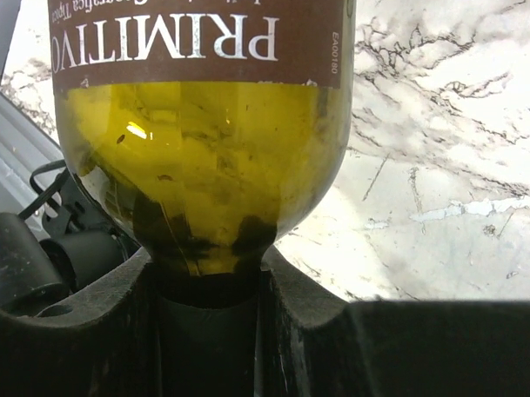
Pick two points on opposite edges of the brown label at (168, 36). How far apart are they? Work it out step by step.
Actual size ≈ 6.5 cm
Edge pixels: (50, 36), (341, 36)
Size in pixels = 341 - 50 = 291 px
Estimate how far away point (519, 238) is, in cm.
19.5
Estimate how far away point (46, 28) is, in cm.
37.4
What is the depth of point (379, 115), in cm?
22.4
